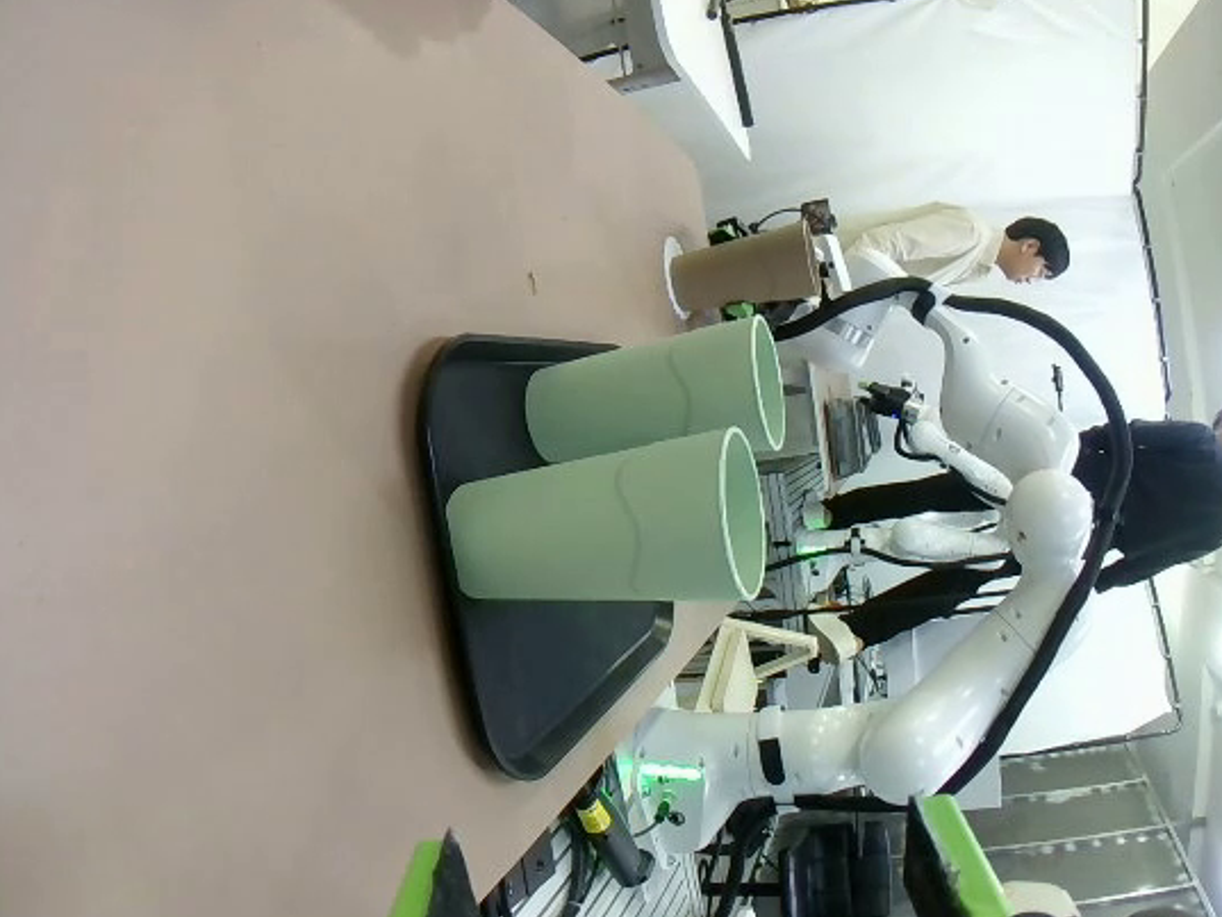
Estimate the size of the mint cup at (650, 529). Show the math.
Actual size ≈ 16.4 cm
Opposite edges: (457, 565), (764, 509)
Size in the image = √((764 − 457)² + (565 − 509)²) = 312 px
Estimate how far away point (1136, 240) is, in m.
3.381
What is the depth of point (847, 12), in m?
2.771
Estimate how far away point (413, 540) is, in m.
0.398
